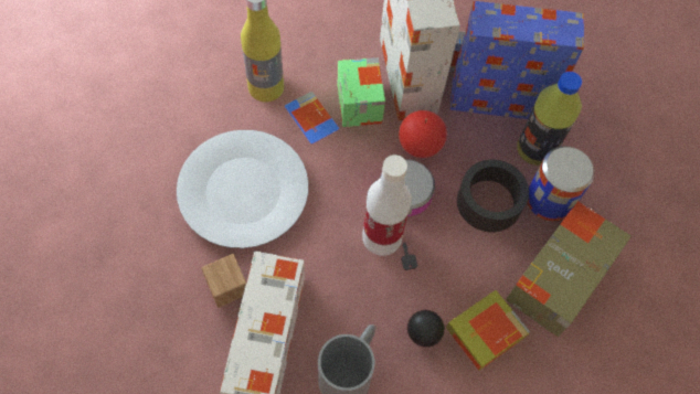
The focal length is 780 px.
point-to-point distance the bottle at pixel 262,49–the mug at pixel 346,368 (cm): 48.2
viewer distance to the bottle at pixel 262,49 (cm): 116.1
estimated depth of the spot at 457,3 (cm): 138.9
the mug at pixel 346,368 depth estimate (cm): 109.6
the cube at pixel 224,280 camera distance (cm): 109.8
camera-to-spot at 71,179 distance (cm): 121.4
